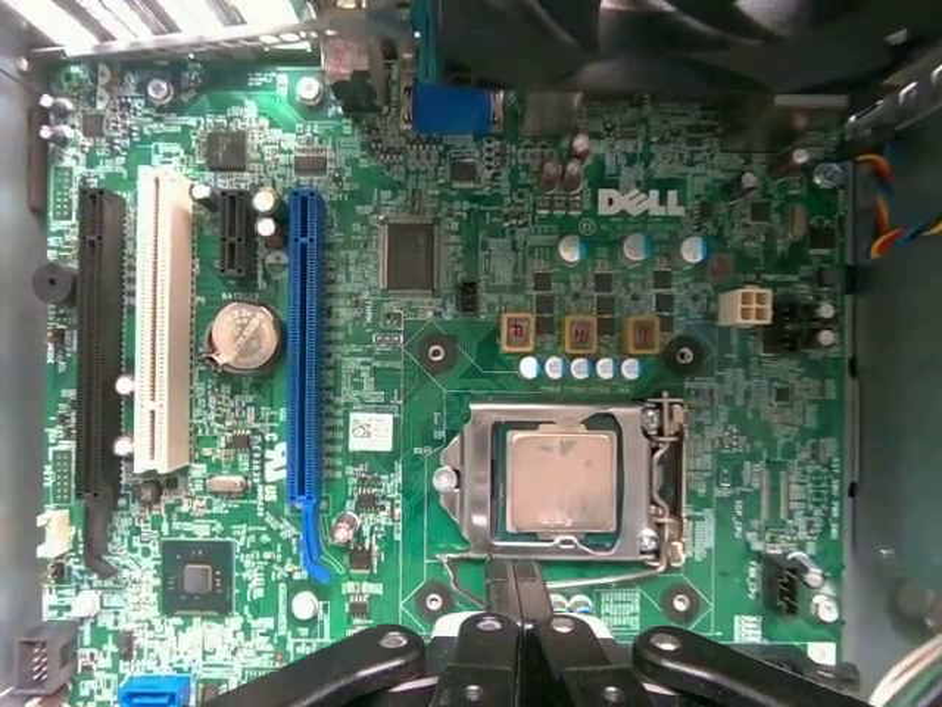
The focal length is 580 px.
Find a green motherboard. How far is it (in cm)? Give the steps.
Location: (486, 286)
Edges: (47, 384), (842, 384)
Size in pixels = 842 - 47 = 795 px
Actual size: about 24.2 cm
Depth = focal length * actual size / size in pixels = 580 * 24.2 / 795 = 17.7 cm
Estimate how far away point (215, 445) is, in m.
0.18
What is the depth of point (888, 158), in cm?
17.0
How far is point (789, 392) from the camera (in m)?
0.18
